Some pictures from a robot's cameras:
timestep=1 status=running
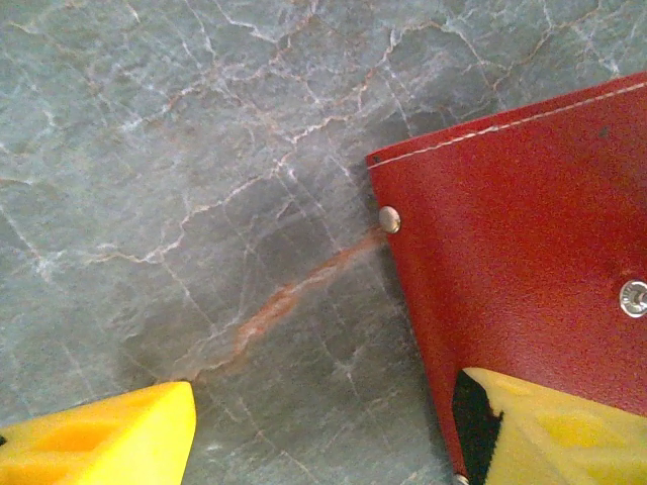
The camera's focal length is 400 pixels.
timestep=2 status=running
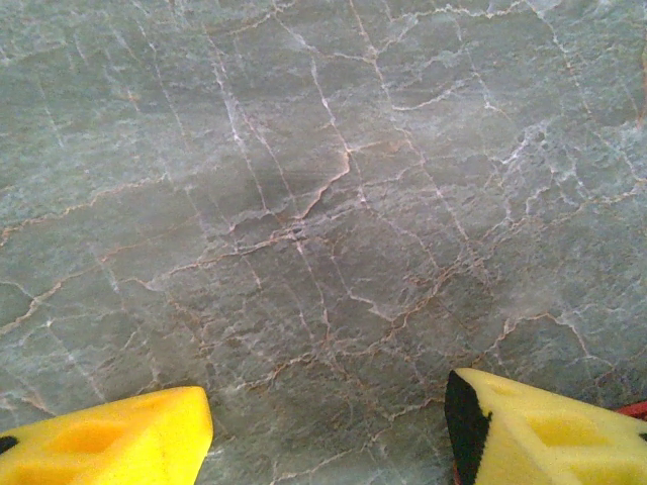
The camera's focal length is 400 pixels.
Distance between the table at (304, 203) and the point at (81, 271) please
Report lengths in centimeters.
~5.2 centimeters
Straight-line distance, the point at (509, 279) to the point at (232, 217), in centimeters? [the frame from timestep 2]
Best guess: 7.0 centimeters.
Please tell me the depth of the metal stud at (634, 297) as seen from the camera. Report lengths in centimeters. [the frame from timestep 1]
Close to 9.6 centimeters.
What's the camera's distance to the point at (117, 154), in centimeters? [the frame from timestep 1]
I'd say 9.6 centimeters.
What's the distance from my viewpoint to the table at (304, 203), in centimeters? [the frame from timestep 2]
The table at (304, 203) sits about 9.3 centimeters away.
